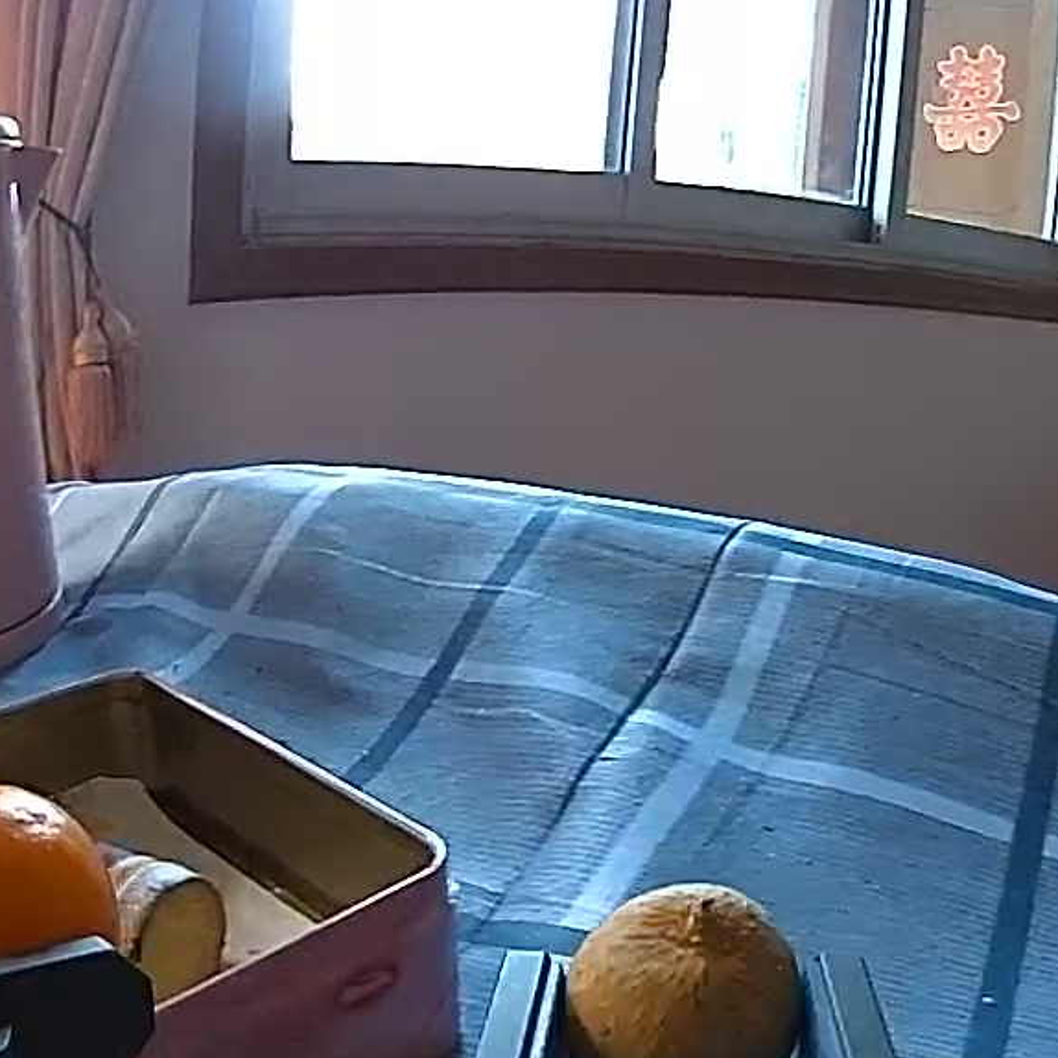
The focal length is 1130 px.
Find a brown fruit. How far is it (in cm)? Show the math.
Position in the image: (682, 990)
Endpoints: (568, 1010), (799, 1010)
Apparent span = 799 - 568 = 231 px
Real span ~ 2.3 cm
Depth = focal length * real span / apparent span = 1130 * 2.3 / 231 = 11.3 cm
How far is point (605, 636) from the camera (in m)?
0.40
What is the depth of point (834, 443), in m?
1.74
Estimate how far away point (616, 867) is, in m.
0.30
